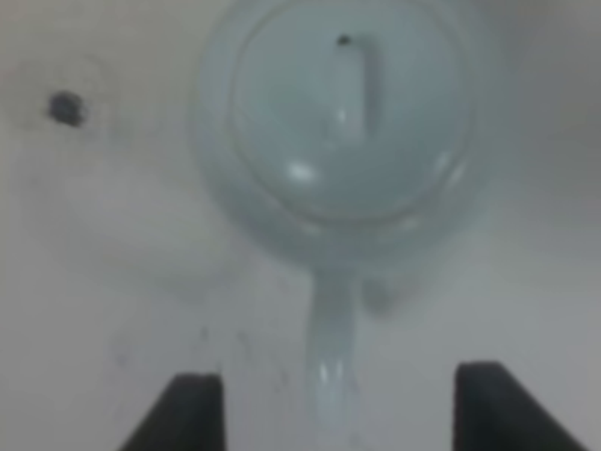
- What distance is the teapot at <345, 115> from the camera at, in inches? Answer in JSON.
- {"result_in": 9.6}
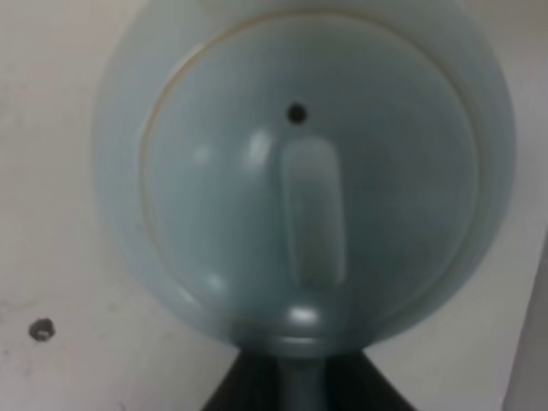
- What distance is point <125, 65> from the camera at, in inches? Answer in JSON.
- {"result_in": 6.6}
